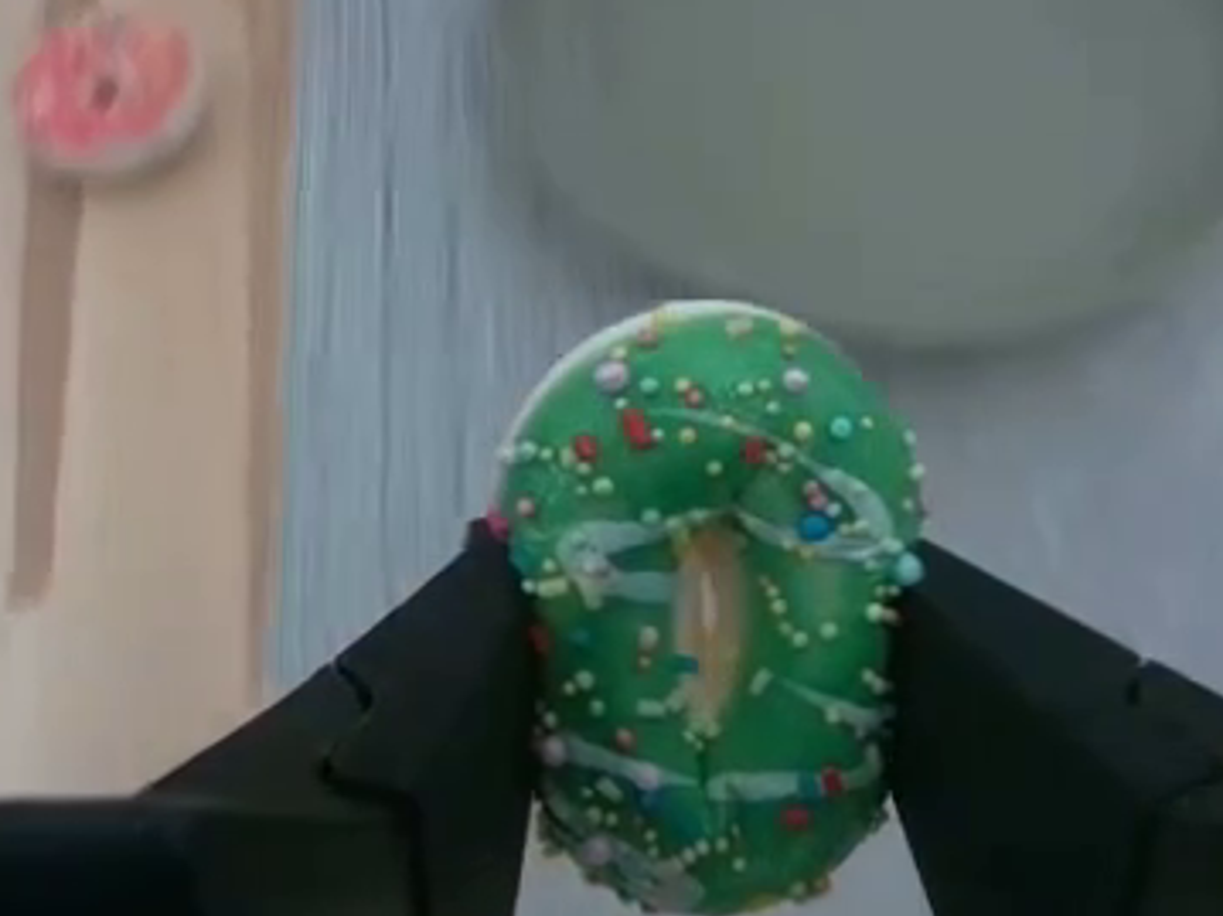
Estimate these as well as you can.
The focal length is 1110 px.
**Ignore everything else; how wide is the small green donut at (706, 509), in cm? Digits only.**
3

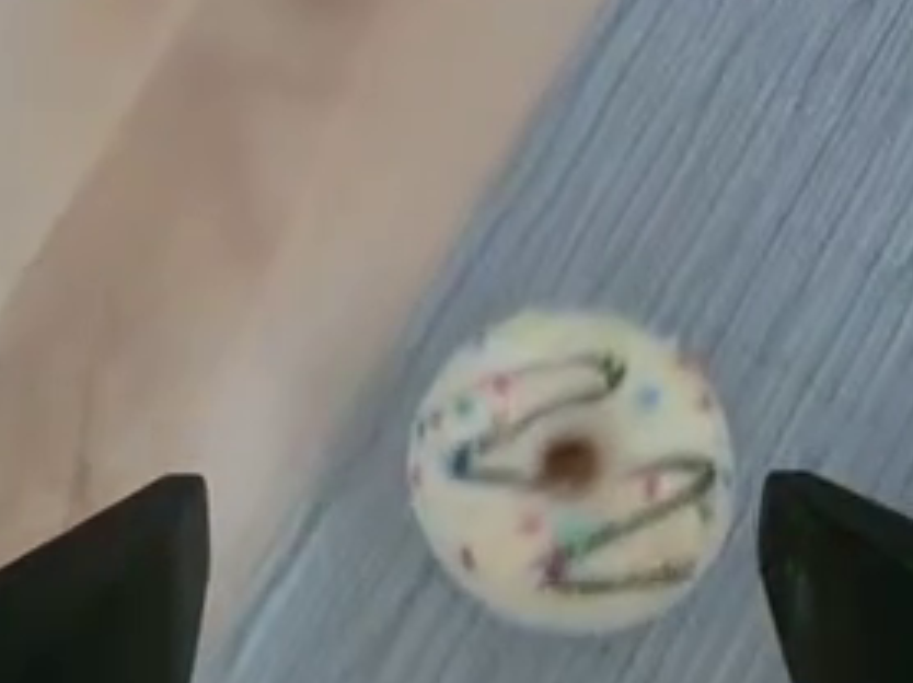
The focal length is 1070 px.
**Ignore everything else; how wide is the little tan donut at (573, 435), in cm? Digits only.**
5

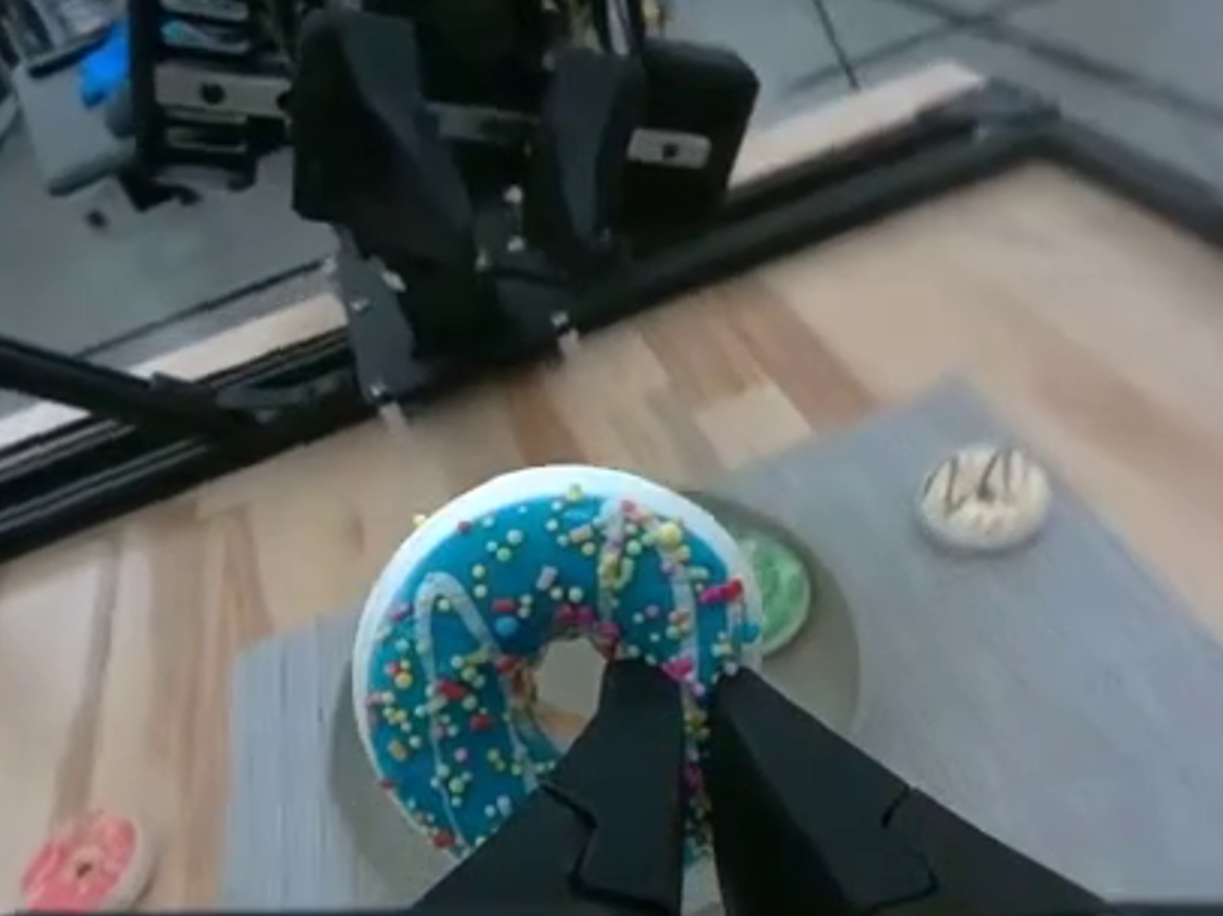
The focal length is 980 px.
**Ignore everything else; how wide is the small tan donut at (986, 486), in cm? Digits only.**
5

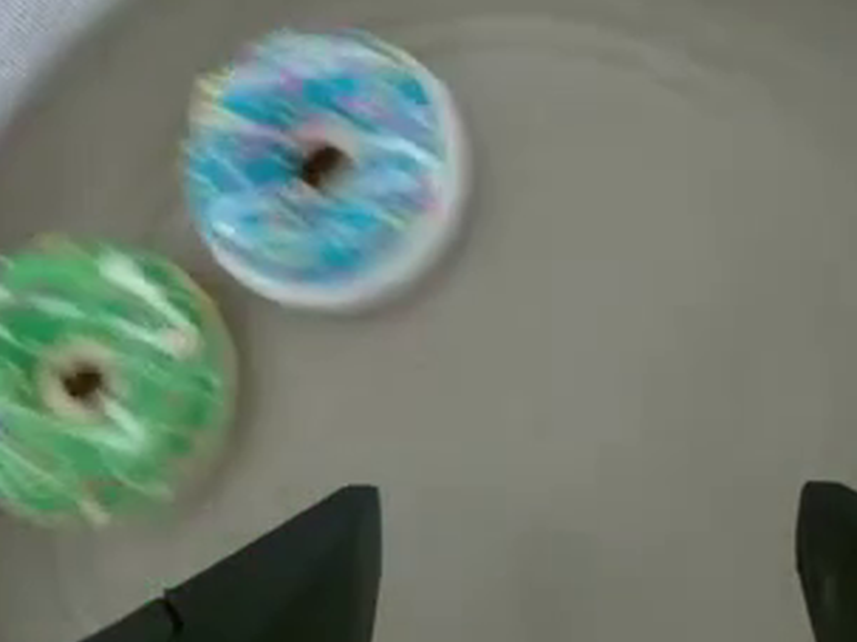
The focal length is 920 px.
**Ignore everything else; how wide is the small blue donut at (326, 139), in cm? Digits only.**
5

